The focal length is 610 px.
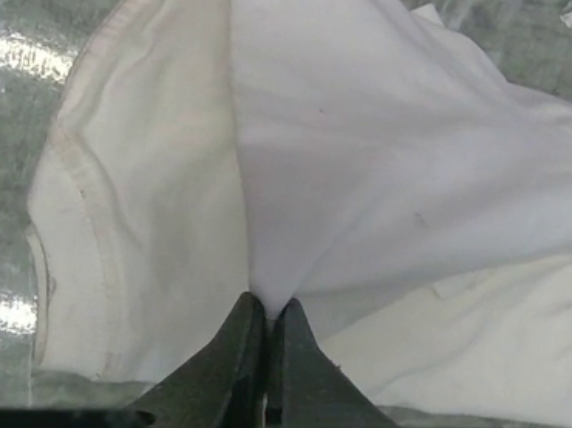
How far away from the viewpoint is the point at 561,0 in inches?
11.59

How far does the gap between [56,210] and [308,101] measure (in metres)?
0.105

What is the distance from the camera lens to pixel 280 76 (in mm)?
226

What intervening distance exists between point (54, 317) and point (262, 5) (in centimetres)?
14.2

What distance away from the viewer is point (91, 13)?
0.241m

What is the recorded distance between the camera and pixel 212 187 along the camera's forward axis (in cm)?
25.8

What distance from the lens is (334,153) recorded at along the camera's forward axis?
0.225 meters

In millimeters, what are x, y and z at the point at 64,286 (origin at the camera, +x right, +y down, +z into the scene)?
(-86, 28, 234)

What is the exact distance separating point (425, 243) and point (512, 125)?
73 mm

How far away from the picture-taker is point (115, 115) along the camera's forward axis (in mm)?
244

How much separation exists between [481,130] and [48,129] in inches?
6.88

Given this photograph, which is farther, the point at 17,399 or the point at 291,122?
the point at 17,399

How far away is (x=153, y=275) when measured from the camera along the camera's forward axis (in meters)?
0.251

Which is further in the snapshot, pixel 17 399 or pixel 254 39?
pixel 17 399

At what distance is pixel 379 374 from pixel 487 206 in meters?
0.099

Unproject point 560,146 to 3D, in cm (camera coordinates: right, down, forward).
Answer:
(12.6, -3.1, 27.5)

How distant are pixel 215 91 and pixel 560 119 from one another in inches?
6.43

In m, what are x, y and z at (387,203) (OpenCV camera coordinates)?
(0.038, -0.004, 0.228)

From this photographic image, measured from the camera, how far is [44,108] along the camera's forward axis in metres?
0.241

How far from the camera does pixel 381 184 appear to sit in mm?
228

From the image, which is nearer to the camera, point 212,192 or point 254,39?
point 254,39
